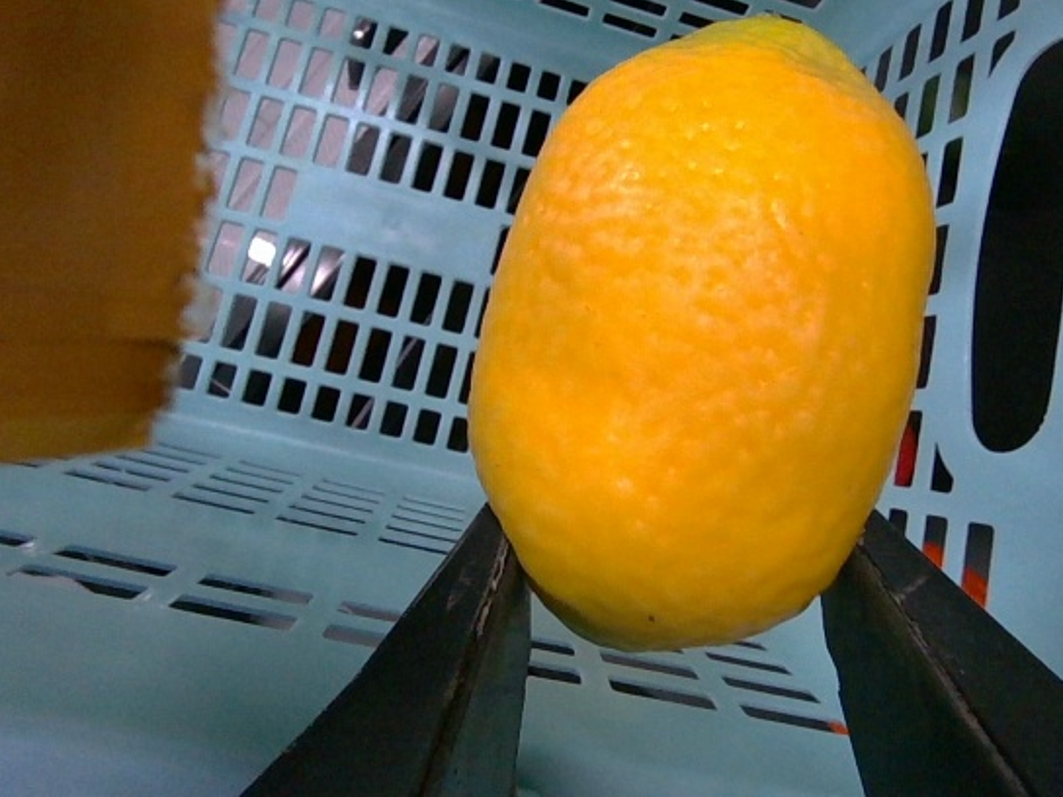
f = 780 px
- The lemon at (704,331): how wide? Answer in a sentence.
- In reality, the lemon at (704,331) is 4.6cm wide.
- Measure the lemon at (704,331) for me, longest side. Answer in a sentence.
- The longest visible dimension of the lemon at (704,331) is 7.4cm.
- Depth reading at the lemon at (704,331)? Answer in a sentence.
- Judging by eye, the lemon at (704,331) is 7.1cm from the camera.
